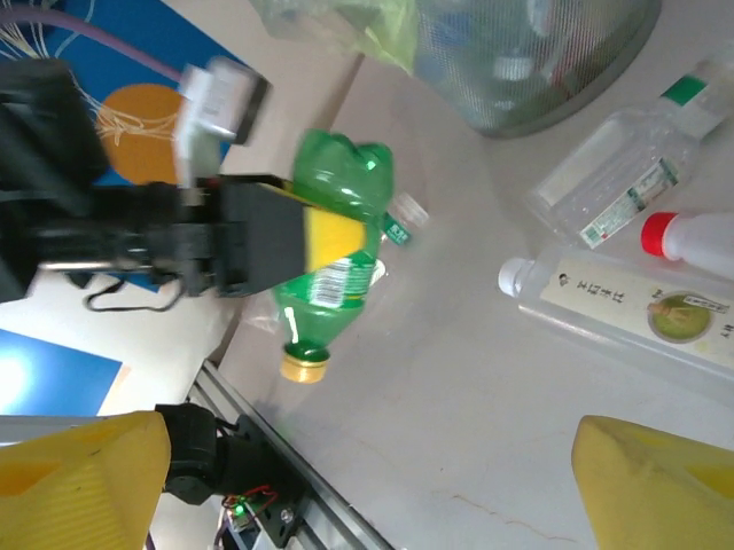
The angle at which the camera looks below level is 35°.
